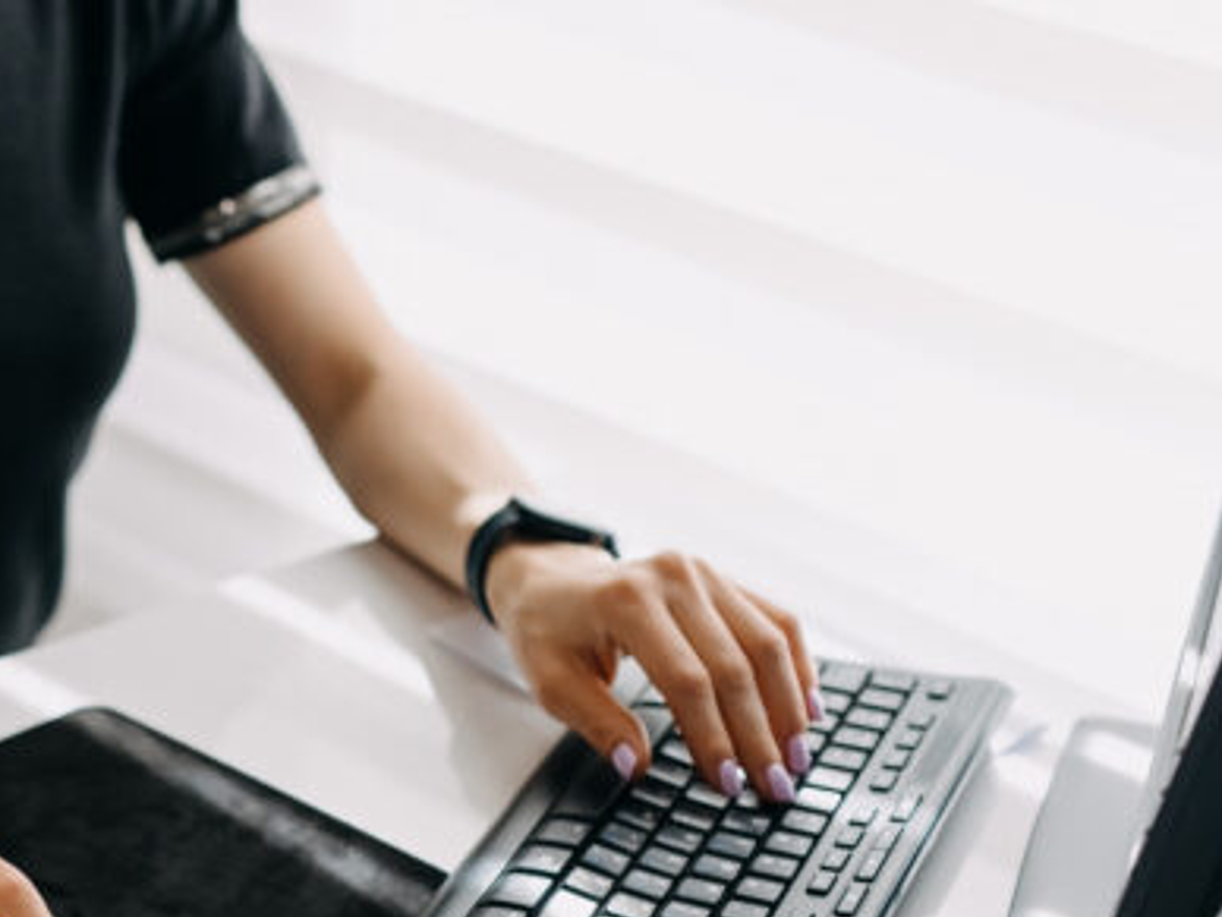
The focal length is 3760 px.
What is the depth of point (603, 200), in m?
2.207
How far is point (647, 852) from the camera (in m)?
1.642
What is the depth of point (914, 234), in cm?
204.7
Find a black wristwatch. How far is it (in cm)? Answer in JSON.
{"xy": [521, 530], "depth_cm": 186.0}
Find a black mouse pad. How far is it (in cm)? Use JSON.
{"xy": [108, 874], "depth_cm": 163.1}
